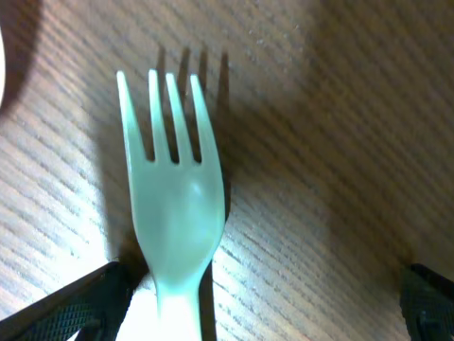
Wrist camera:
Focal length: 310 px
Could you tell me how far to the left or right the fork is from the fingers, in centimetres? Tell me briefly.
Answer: Around 2.1 centimetres to the left.
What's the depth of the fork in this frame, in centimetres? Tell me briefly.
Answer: About 8.2 centimetres.
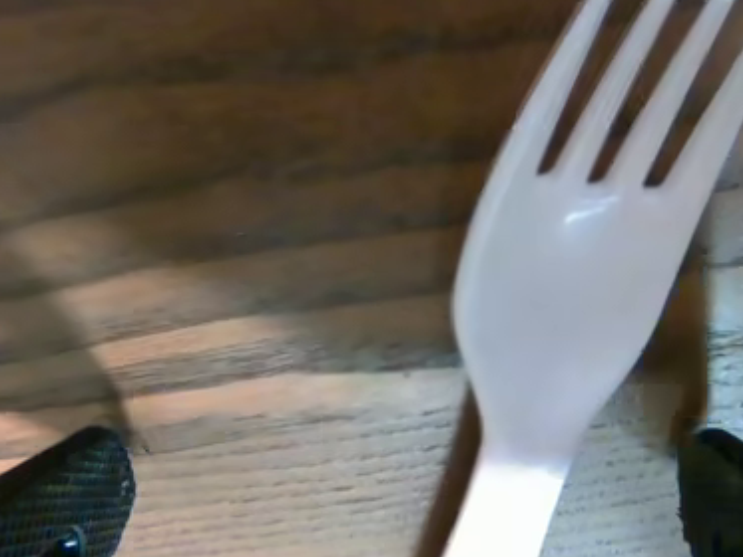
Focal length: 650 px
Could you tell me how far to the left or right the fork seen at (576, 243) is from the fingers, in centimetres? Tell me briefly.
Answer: Around 2.3 centimetres to the right.
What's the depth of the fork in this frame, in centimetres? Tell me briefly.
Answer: About 7.8 centimetres.
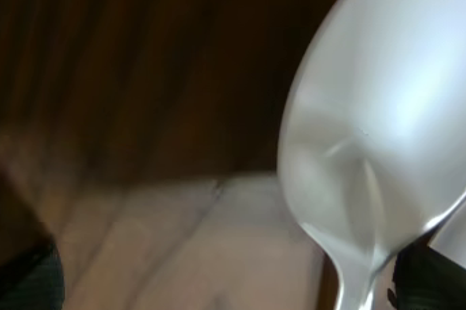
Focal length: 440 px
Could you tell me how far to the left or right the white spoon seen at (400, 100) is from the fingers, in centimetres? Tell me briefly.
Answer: Around 3.3 centimetres to the right.
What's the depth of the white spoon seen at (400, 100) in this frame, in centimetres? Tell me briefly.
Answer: About 8.0 centimetres.
